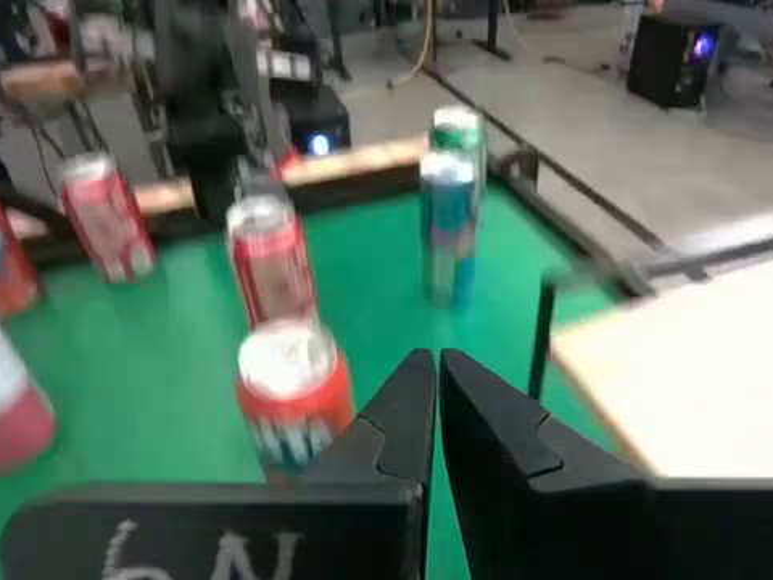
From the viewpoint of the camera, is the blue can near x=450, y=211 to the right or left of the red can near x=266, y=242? Right
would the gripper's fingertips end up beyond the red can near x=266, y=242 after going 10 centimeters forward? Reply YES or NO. NO
